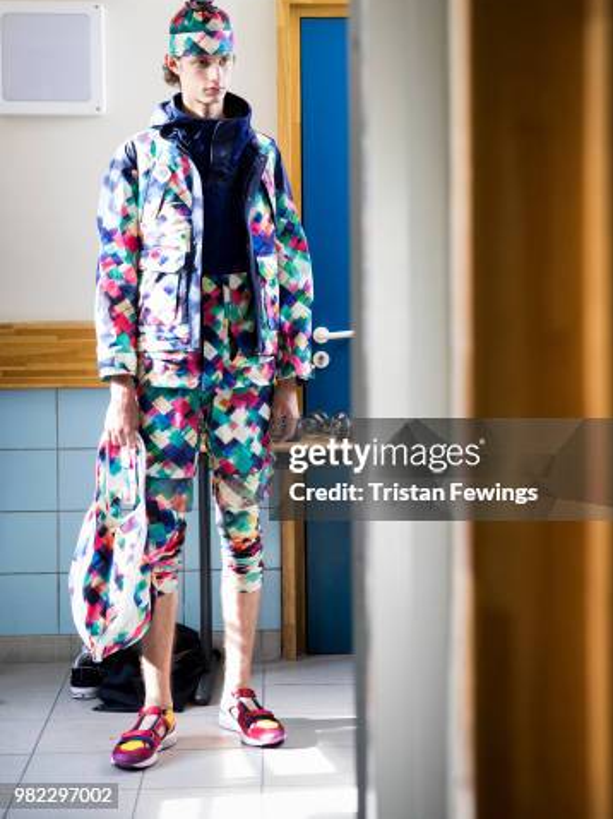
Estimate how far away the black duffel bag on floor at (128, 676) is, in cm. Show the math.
Endpoints: (100, 668), (204, 668)
Actual span ≈ 26.0 cm
Span in the image = 204 - 100 = 104 px
Focal length ≈ 1110 px
Distance from the camera = focal length · actual span / span in the image = 1110 · 26.0 / 104 = 277.5 cm
